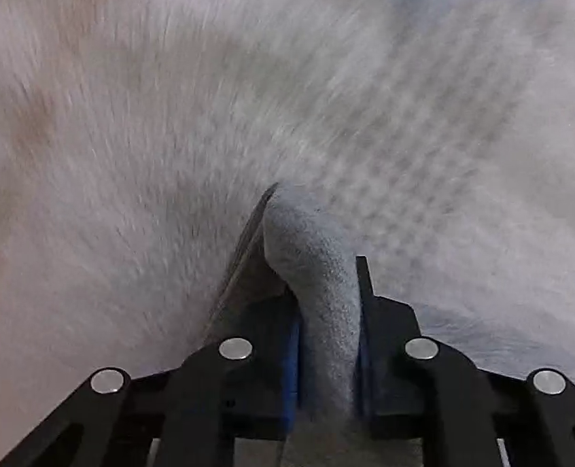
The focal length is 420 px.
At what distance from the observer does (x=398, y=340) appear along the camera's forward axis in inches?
3.37

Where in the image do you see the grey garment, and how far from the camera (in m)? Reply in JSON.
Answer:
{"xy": [320, 308], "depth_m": 0.091}

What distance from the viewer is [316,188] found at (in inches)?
4.52

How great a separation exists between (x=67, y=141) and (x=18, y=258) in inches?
1.61

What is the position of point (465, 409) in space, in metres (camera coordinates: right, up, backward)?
(0.030, -0.032, -0.064)

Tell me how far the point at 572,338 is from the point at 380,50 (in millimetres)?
150

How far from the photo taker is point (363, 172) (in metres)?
0.115

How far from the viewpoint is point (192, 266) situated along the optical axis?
0.116 metres

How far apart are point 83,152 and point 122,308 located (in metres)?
0.046

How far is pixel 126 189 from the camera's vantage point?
4.29 inches

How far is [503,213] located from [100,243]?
0.417ft

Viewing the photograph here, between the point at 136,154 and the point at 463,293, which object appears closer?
the point at 136,154

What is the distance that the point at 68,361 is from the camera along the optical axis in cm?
12.0

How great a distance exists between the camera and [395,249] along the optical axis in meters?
0.124

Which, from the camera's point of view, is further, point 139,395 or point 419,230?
point 419,230

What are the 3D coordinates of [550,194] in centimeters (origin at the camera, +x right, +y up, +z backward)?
(9.3, 1.1, -12.8)

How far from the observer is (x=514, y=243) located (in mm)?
131

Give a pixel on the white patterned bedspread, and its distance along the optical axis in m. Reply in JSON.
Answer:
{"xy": [122, 31], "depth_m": 0.097}
